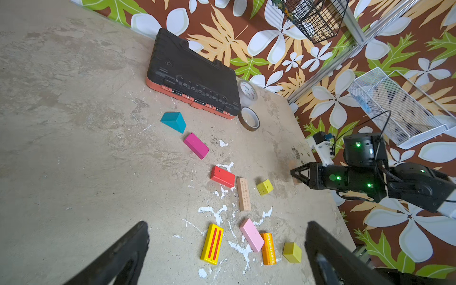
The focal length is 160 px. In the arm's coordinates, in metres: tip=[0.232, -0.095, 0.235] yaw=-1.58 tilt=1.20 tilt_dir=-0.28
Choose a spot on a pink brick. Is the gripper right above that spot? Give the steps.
Pink brick: pixel (251, 234)
Going straight down, the gripper lands at: (140, 258)
Offset right in the image ≈ 0.216 m
Offset up in the image ≈ 0.045 m
Image right, in the arm's axes = (cos(yaw), sin(yaw)) = (cos(-1.58), sin(-1.58)) = (-0.009, -1.000)
Image up, in the arm's axes = (-sin(yaw), cos(yaw)) = (1.000, -0.009)
Move = offset right × image right + offset up × image up = 0.216 × (-0.009, -1.000) + 0.045 × (1.000, -0.009) = (0.043, -0.216) m
New position = tip + move = (0.232, -0.095) + (0.043, -0.216) = (0.275, -0.311) m
Distance to move = √(0.043² + (-0.216)²) = 0.220 m
Lined up (within 0.02 m)? 0.220 ≥ 0.02, so no
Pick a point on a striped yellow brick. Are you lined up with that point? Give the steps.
Striped yellow brick: pixel (212, 244)
Going straight down, the gripper lands at: (140, 258)
Offset right in the image ≈ 0.115 m
Offset up in the image ≈ 0.023 m
Image right, in the arm's axes = (cos(yaw), sin(yaw)) = (cos(-1.58), sin(-1.58)) = (-0.009, -1.000)
Image up, in the arm's axes = (-sin(yaw), cos(yaw)) = (1.000, -0.009)
Move = offset right × image right + offset up × image up = 0.115 × (-0.009, -1.000) + 0.023 × (1.000, -0.009) = (0.022, -0.115) m
New position = tip + move = (0.232, -0.095) + (0.022, -0.115) = (0.254, -0.210) m
Distance to move = √(0.022² + (-0.115)²) = 0.117 m
Lined up (within 0.02 m)? 0.117 ≥ 0.02, so no
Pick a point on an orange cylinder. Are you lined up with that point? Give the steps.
Orange cylinder: pixel (268, 249)
Going straight down, the gripper lands at: (140, 258)
Offset right in the image ≈ 0.265 m
Offset up in the image ≈ 0.021 m
Image right, in the arm's axes = (cos(yaw), sin(yaw)) = (cos(-1.58), sin(-1.58)) = (-0.009, -1.000)
Image up, in the arm's axes = (-sin(yaw), cos(yaw)) = (1.000, -0.009)
Move = offset right × image right + offset up × image up = 0.265 × (-0.009, -1.000) + 0.021 × (1.000, -0.009) = (0.019, -0.265) m
New position = tip + move = (0.232, -0.095) + (0.019, -0.265) = (0.251, -0.360) m
Distance to move = √(0.019² + (-0.265)²) = 0.266 m
Lined up (within 0.02 m)? 0.266 ≥ 0.02, so no
